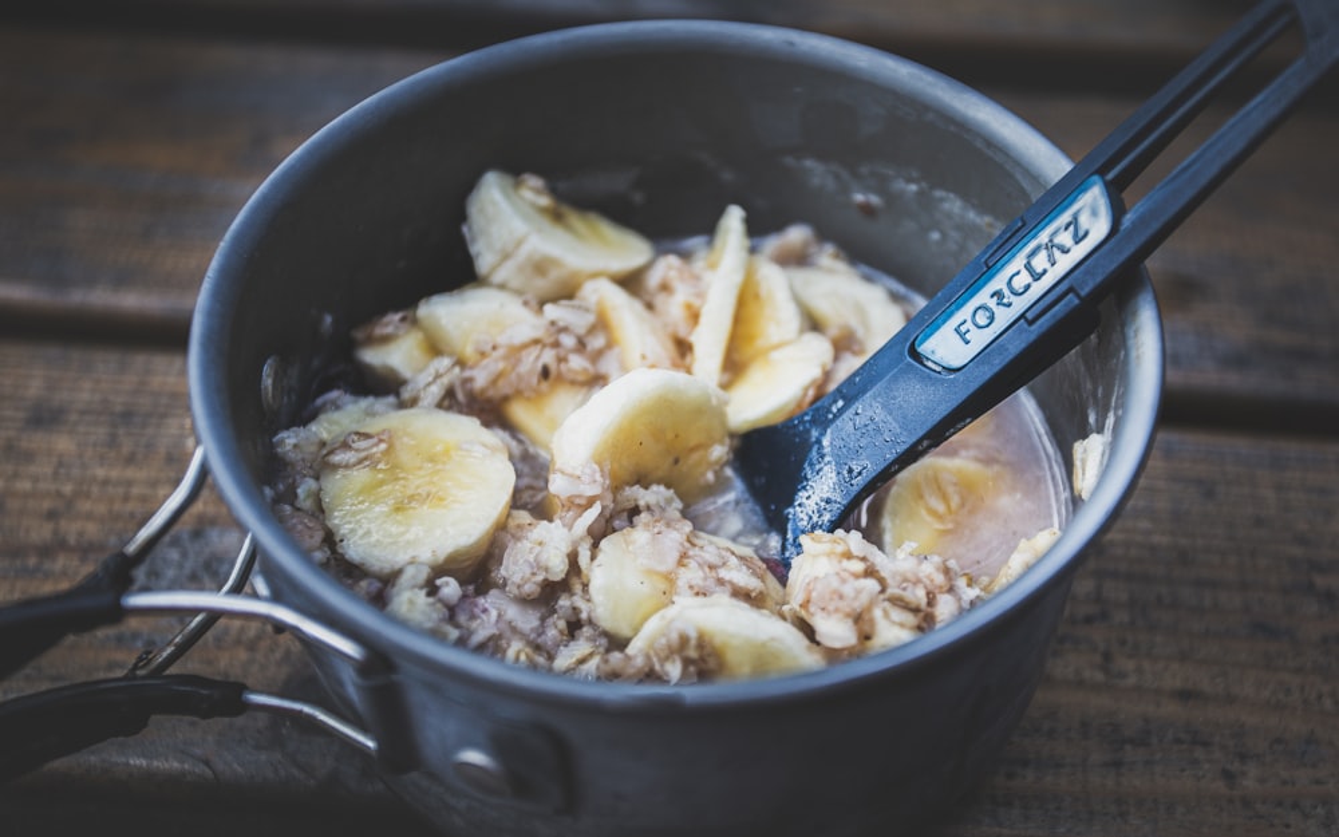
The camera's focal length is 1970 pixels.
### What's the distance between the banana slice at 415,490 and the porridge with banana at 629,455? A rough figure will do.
About 0.03 m.

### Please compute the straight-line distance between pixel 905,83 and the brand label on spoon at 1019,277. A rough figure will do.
About 0.05 m.

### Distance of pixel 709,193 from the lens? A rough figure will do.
About 0.36 m.

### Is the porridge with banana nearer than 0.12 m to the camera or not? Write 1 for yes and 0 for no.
0

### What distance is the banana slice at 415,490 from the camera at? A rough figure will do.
About 0.30 m.

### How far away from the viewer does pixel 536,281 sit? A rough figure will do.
About 0.34 m.

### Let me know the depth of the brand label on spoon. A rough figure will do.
About 0.29 m.

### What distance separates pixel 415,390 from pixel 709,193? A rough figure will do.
About 0.07 m.

